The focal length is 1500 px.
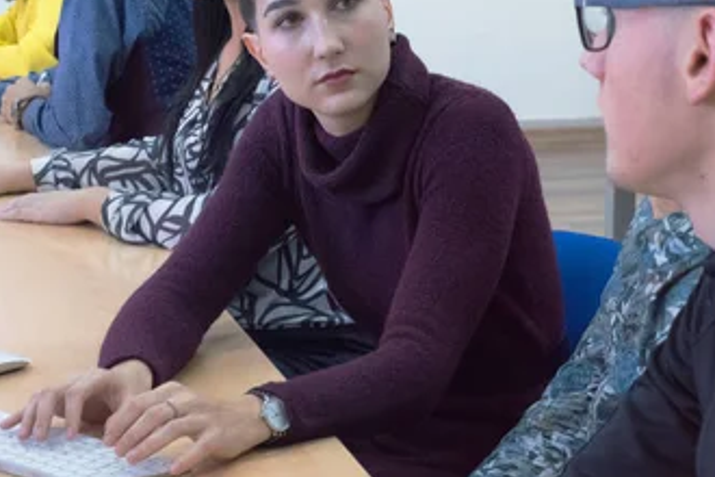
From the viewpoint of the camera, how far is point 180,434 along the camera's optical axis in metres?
1.33

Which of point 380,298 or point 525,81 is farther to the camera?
point 525,81

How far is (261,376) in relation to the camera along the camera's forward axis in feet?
5.38

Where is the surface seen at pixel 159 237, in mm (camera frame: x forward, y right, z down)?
(2160, -283, -2)

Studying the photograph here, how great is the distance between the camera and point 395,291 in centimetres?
172

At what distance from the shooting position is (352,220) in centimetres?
180

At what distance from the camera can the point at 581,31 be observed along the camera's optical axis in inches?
40.1

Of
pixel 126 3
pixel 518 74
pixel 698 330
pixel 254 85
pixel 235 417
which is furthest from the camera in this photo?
pixel 518 74

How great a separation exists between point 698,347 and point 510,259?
737mm

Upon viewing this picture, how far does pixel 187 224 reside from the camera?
6.97 ft

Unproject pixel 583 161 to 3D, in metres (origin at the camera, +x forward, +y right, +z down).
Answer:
(5.82, 0.89, -0.30)

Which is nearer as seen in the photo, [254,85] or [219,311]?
[219,311]

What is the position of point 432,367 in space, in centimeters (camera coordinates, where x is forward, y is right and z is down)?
(153, 8, 13)

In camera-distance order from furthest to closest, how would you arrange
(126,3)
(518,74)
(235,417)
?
1. (518,74)
2. (126,3)
3. (235,417)

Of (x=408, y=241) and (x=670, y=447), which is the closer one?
(x=670, y=447)

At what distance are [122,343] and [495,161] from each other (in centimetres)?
45

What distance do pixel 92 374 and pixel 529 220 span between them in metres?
0.55

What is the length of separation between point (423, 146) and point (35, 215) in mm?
854

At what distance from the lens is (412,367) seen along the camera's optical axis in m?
1.51

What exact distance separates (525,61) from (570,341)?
14.1ft

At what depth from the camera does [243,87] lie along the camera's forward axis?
2.20 meters

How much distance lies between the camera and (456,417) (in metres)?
1.77

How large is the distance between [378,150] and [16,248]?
70cm
